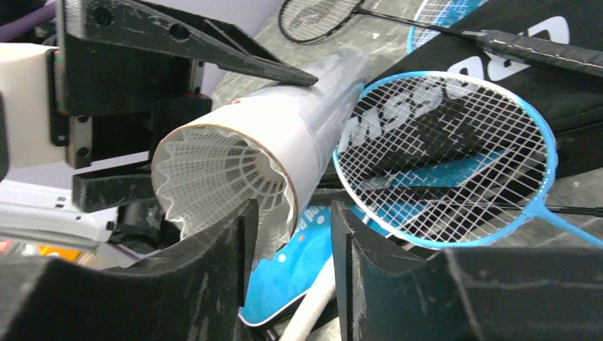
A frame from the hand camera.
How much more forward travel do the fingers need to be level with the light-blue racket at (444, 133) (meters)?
0.173 m
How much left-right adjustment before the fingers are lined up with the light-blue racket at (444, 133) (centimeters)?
Right by 16.0 cm
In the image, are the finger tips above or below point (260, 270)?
Above
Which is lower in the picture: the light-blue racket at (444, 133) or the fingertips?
The fingertips
